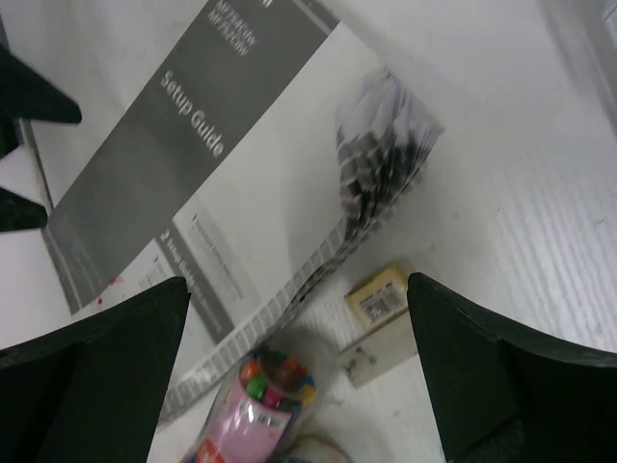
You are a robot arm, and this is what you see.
how much further is pixel 13,106 than pixel 494,449 from the cam
Give it in inches. Roughly is fine. Write numbers in words. Answer: Five inches
What's the range from the camera to pixel 580,111? Give it in inches. Roughly is fine. Write numbers in words. Answer: Seven inches
Please give distance of pixel 13,106 from pixel 387,354. Give it in inches. Roughly is fine. Write numbers in words. Answer: Ten inches
Pixel 295,258 further away than pixel 91,239? Answer: No
In this picture, how far from the camera is pixel 359,56? Give it in inches. Roughly is fine. Write numbers in words. Answer: Eight inches
Estimate how far from the lens pixel 387,354 is. Give it in inches. Roughly is fine. Write numbers in words. Answer: Eight inches
How far is it from pixel 91,239 over to pixel 295,258? Give it in inches. Roughly is fine. Write numbers in words. Answer: Six inches
How distant is pixel 494,449 from pixel 359,56? Give it in inches. Roughly is fine. Write numbers in words. Answer: Seven inches
